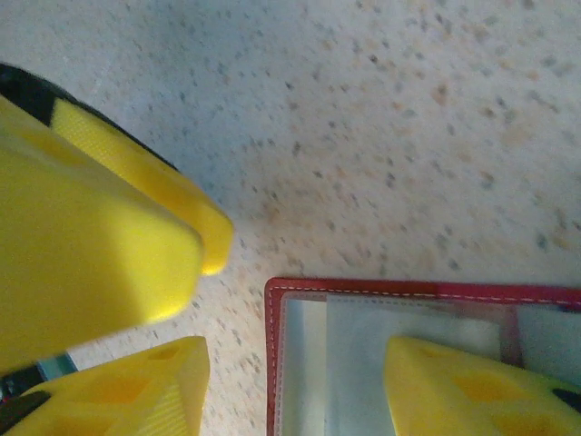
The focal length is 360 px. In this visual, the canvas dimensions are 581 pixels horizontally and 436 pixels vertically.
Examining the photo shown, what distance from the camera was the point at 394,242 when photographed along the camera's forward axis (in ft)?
0.32

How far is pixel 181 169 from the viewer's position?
0.16 meters

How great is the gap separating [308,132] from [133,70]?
0.13 m

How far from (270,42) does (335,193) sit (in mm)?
62

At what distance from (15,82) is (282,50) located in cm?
8.0

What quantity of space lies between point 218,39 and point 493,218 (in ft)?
0.41

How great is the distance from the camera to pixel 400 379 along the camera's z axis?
0.08 meters

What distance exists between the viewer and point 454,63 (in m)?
0.09

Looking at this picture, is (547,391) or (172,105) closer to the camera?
(547,391)

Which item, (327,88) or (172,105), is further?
(172,105)

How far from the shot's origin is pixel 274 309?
123mm

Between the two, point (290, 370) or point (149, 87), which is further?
point (149, 87)

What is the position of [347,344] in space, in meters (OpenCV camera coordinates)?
(0.016, 0.036, 0.103)

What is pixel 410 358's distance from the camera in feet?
0.25

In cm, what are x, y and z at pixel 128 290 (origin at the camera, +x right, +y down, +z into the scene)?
(-2.6, 1.1, 5.6)

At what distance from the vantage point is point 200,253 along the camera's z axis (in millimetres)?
65

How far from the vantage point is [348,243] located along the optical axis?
0.349 ft
